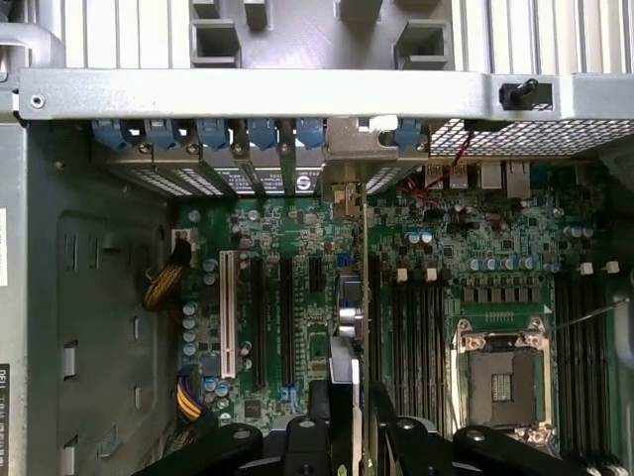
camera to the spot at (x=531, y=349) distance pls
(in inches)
11.3 inches
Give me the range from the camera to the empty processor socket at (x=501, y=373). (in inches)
11.2 inches
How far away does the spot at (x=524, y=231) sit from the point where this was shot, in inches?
11.5 inches
